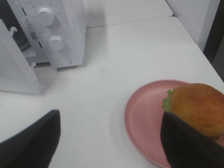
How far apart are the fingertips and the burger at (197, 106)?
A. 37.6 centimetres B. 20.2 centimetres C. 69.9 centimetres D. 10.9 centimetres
B. 20.2 centimetres
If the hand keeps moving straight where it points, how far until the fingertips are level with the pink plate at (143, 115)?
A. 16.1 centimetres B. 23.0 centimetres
B. 23.0 centimetres
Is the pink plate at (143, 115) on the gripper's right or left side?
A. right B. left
A. right
